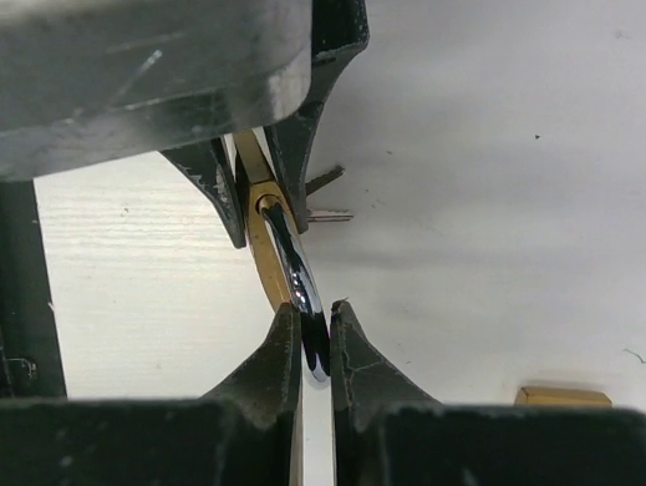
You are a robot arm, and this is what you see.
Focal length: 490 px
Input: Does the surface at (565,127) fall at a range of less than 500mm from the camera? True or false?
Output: True.
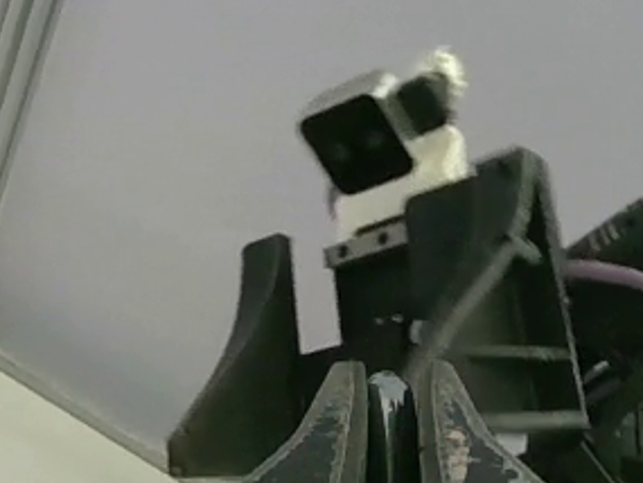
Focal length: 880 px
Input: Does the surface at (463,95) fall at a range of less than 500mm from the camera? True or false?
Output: False.
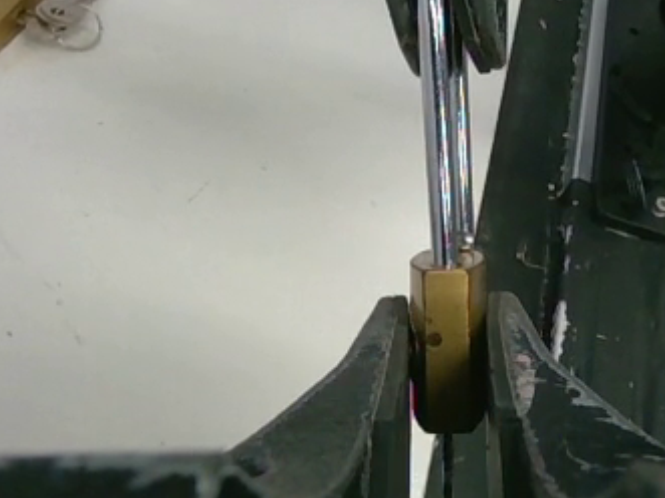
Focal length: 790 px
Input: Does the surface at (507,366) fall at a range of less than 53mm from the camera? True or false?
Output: False.
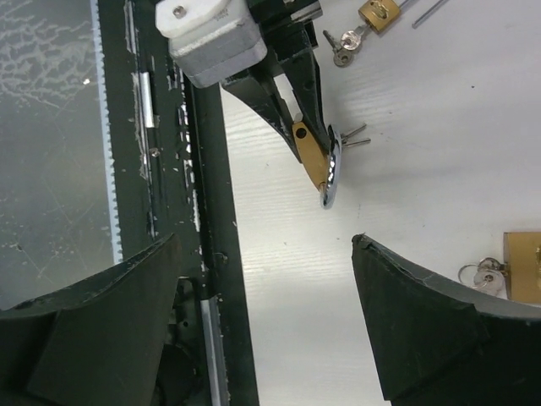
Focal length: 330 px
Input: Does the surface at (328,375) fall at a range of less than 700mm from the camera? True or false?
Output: True.
